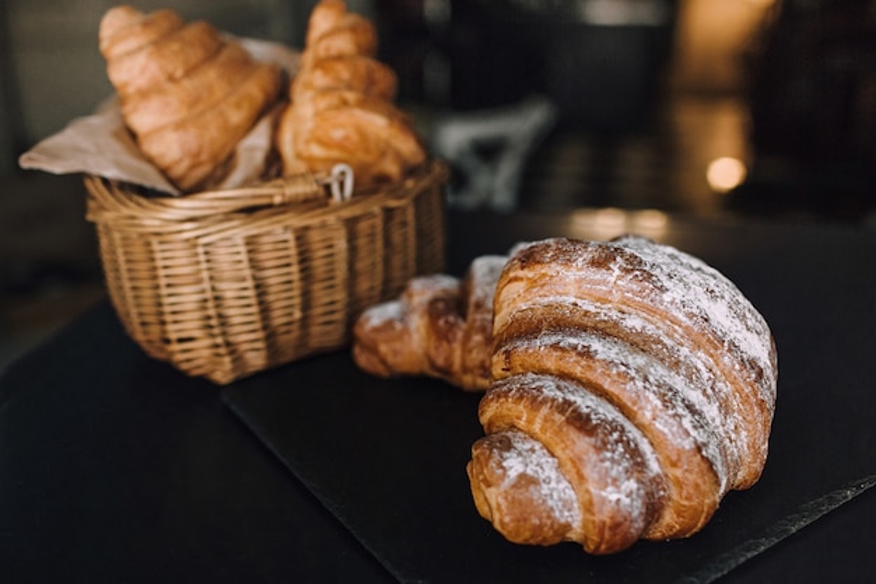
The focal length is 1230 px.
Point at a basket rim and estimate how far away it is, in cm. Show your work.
Location: (242, 206)
Edges: (86, 214), (447, 175)
Apparent size = √((447 − 86)² + (214 − 175)²) = 363 px
True size ≈ 23.1 cm
Distance = focal length × true size / apparent size = 1230 × 23.1 / 363 = 78.3 cm
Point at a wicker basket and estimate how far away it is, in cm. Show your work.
Location: (259, 265)
Edges: (108, 287), (444, 240)
Apparent size = √((444 − 108)² + (287 − 240)²) = 339 px
True size ≈ 22.4 cm
Distance = focal length × true size / apparent size = 1230 × 22.4 / 339 = 81.3 cm
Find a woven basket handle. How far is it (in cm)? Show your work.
Location: (277, 192)
Edges: (177, 206), (353, 181)
Apparent size = √((353 − 177)² + (206 − 181)²) = 178 px
True size ≈ 11.5 cm
Distance = focal length × true size / apparent size = 1230 × 11.5 / 178 = 79.5 cm
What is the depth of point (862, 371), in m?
0.810
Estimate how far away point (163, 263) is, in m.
0.787
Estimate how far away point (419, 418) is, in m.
0.778
